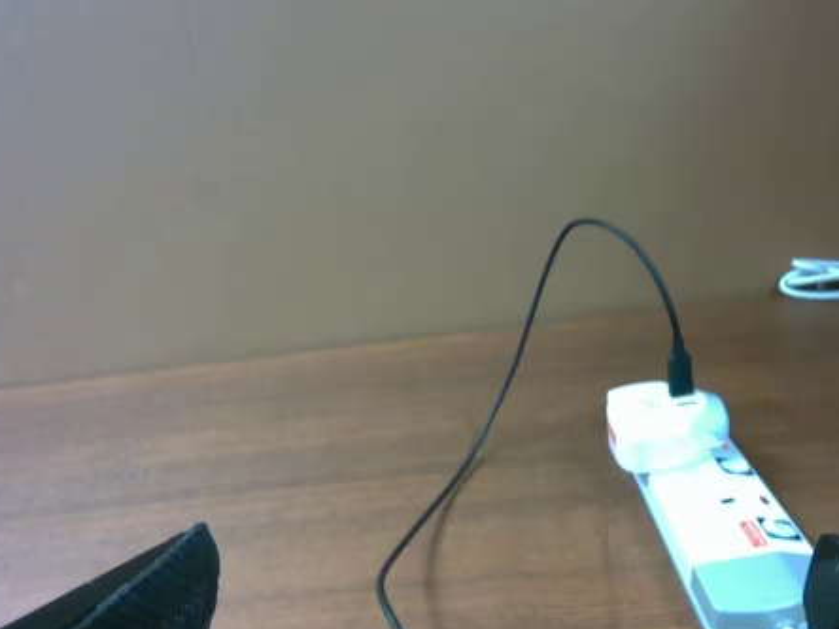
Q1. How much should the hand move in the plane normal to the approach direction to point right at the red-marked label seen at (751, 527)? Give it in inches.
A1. Right: 4.7 inches and down: 5.7 inches

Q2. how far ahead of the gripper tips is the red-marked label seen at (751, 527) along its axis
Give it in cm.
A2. 17.2 centimeters

